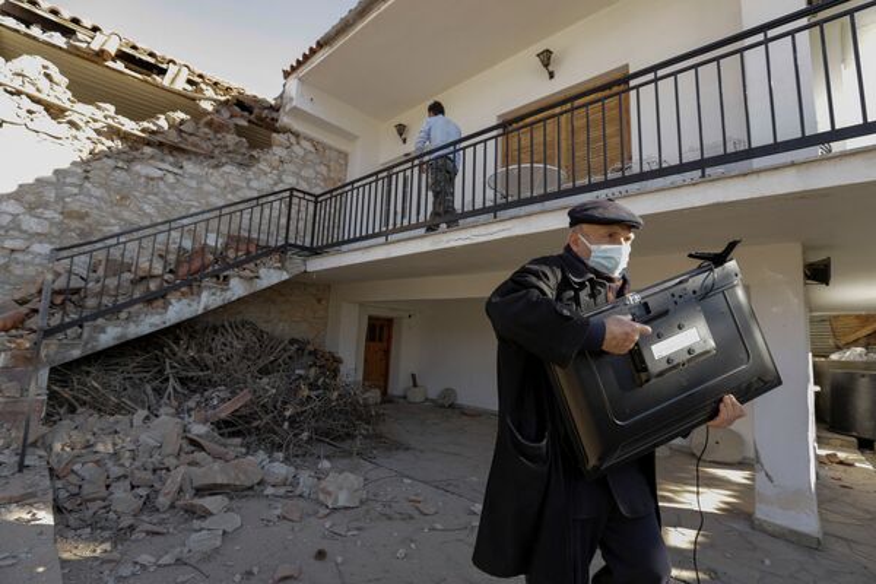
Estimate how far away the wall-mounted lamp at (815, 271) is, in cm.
417.6
